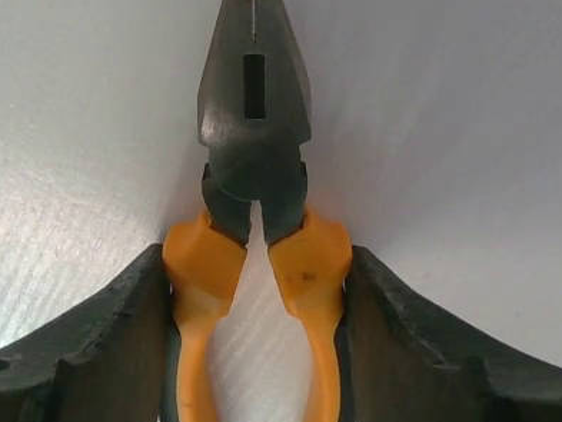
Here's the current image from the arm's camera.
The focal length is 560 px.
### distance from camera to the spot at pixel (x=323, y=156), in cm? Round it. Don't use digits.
fourteen centimetres

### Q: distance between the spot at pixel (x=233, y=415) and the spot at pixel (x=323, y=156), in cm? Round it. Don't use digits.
ten centimetres

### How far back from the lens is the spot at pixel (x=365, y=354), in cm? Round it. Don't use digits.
twelve centimetres

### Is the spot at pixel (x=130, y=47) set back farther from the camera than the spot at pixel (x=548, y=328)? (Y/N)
N

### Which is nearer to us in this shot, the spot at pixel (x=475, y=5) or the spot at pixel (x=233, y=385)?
the spot at pixel (x=475, y=5)

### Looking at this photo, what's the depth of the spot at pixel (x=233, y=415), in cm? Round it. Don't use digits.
eighteen centimetres

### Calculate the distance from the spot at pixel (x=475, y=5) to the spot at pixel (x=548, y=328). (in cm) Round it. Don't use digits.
ten centimetres

